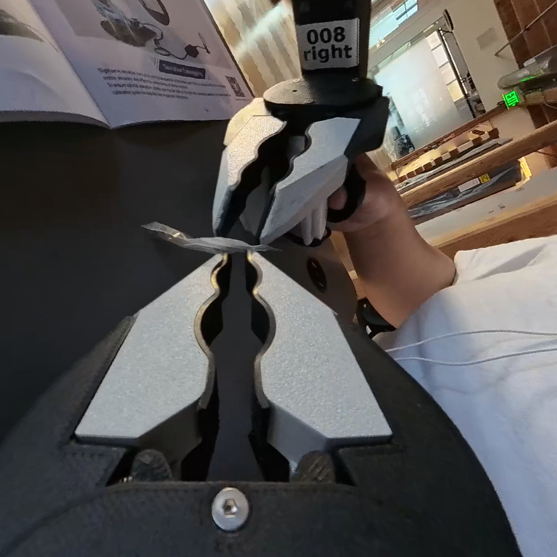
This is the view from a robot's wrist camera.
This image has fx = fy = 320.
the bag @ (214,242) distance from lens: 143 mm
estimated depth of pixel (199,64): 267 mm
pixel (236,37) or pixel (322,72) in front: Pixel (322,72)
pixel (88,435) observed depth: 60 mm
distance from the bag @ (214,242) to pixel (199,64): 208 mm
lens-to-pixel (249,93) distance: 331 mm
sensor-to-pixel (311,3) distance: 197 mm
